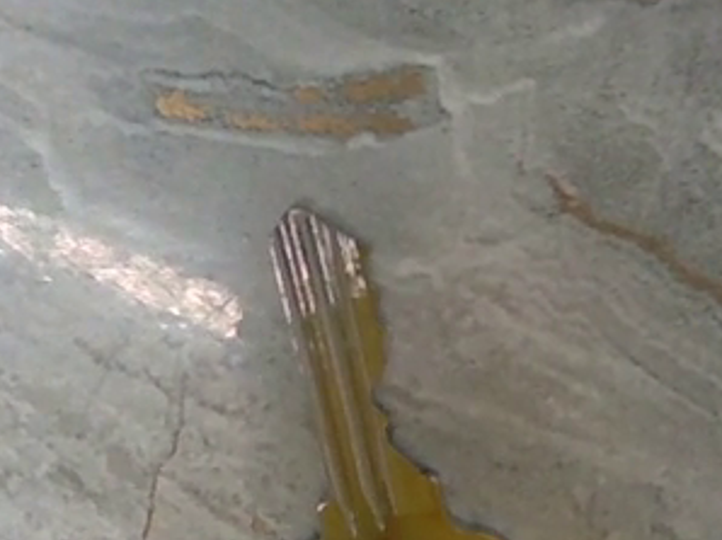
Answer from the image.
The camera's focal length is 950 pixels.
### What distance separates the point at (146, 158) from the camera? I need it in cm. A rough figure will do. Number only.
8

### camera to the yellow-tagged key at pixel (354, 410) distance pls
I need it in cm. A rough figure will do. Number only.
9

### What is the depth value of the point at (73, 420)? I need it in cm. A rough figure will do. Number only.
9

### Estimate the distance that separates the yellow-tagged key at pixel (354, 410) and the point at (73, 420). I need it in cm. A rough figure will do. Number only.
3

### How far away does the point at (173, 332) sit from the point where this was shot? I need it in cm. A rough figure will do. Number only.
9

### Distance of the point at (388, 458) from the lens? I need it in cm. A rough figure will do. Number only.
9

